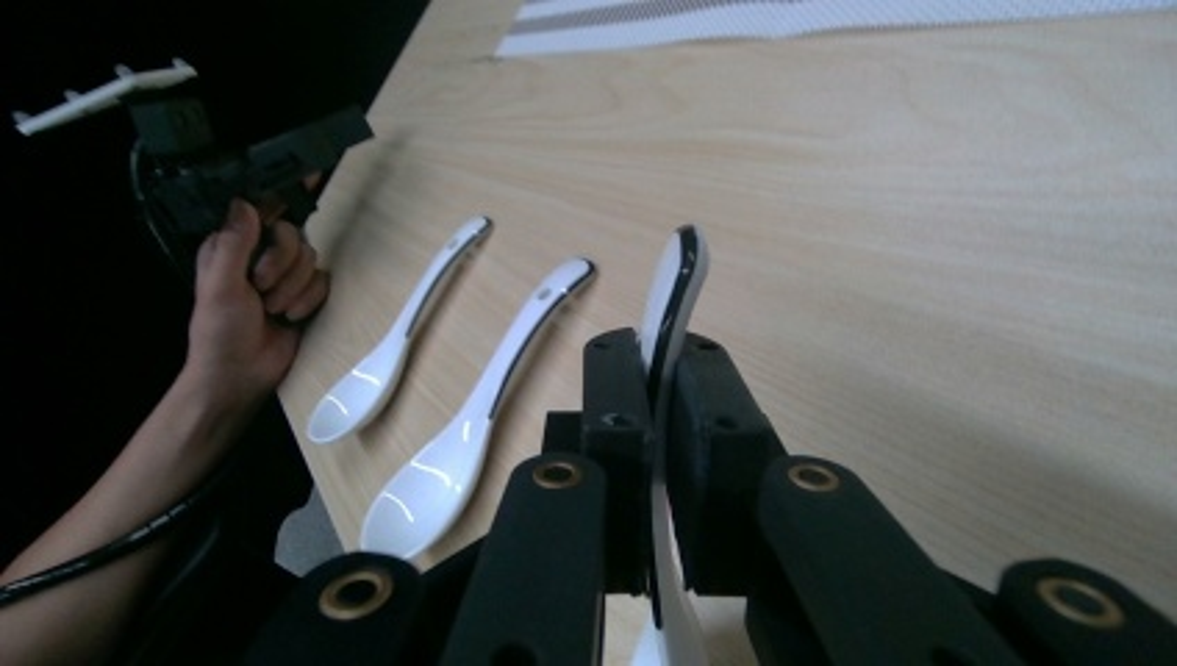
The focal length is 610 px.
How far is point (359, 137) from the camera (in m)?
0.412
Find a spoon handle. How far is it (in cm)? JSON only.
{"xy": [573, 270], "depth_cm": 22.7}
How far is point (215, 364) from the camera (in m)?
0.373
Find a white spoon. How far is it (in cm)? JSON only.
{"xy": [423, 498], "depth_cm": 21.8}
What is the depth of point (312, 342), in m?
0.402
